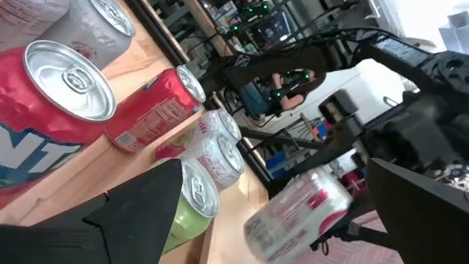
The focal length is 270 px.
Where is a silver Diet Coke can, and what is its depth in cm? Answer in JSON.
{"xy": [214, 150], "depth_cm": 30.5}
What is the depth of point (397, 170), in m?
0.091
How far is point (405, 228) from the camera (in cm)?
8.4
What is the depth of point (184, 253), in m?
0.327
